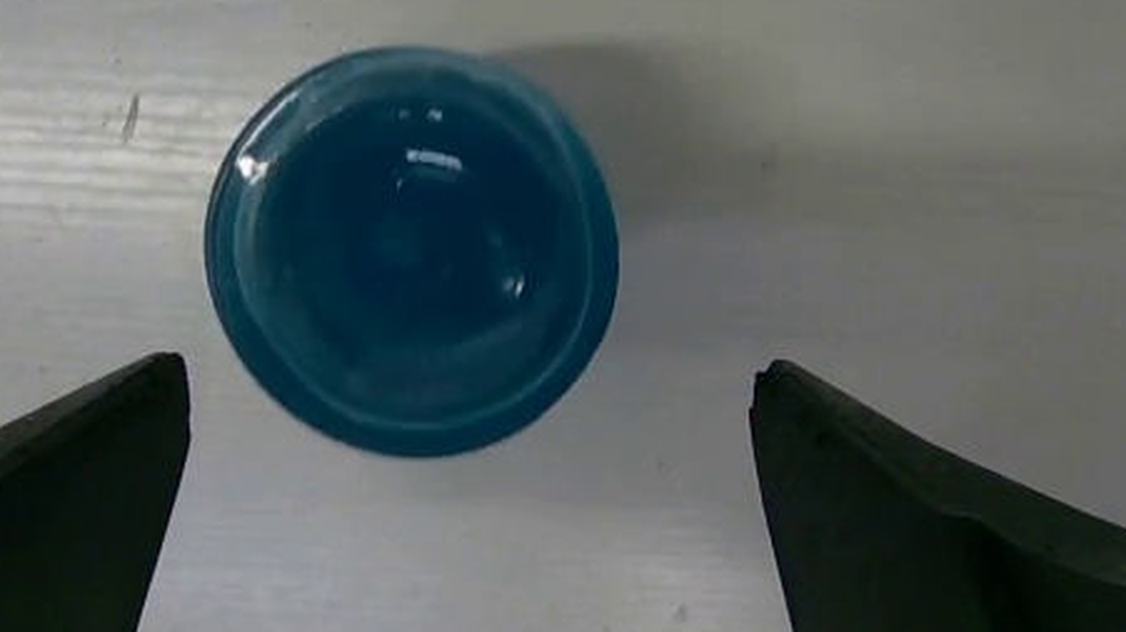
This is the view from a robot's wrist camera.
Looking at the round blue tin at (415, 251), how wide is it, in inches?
Width-wise, the round blue tin at (415, 251) comes in at 2.5 in.
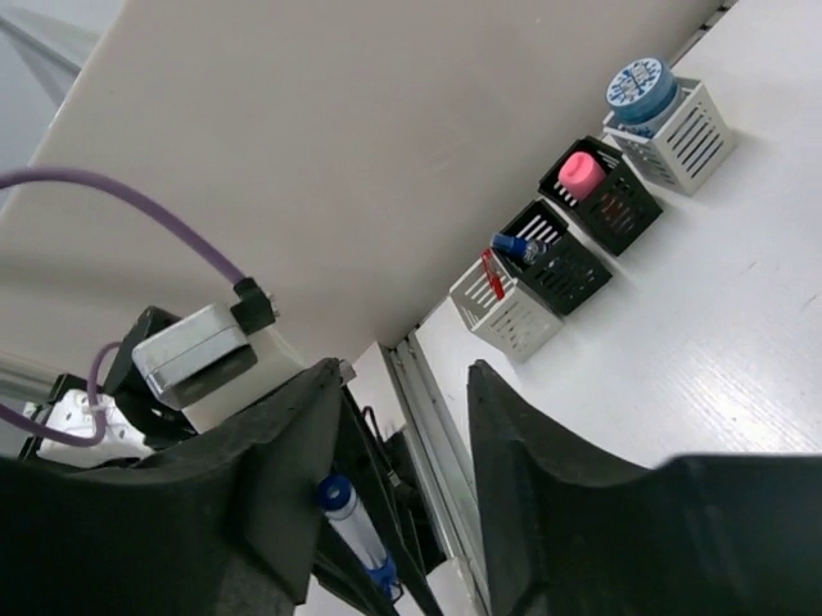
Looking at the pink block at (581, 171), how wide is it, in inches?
Width-wise, the pink block at (581, 171) comes in at 1.6 in.
